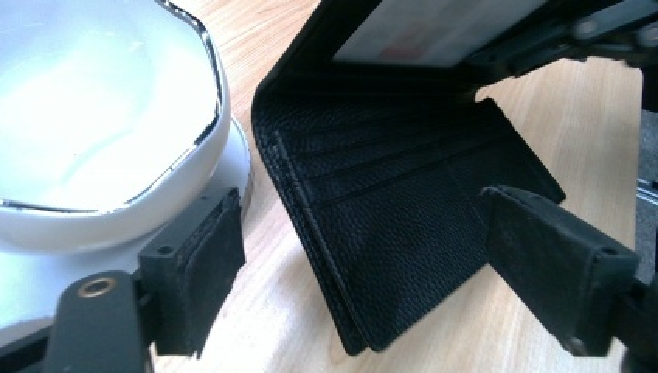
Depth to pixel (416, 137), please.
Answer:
~17.4 cm.
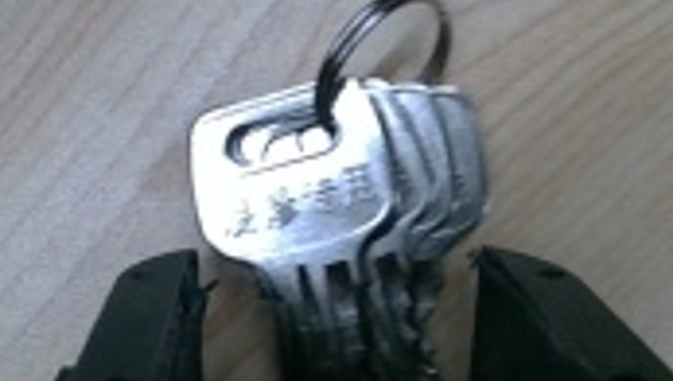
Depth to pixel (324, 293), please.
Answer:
~10.6 cm.
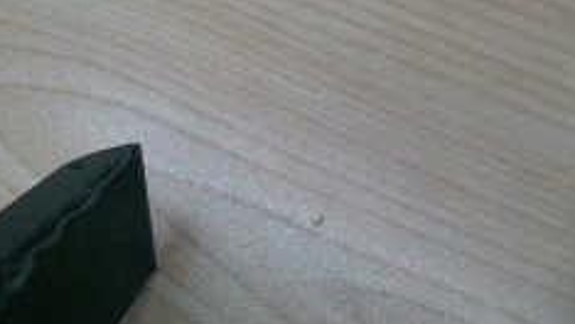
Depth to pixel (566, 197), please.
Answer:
~9.5 cm.
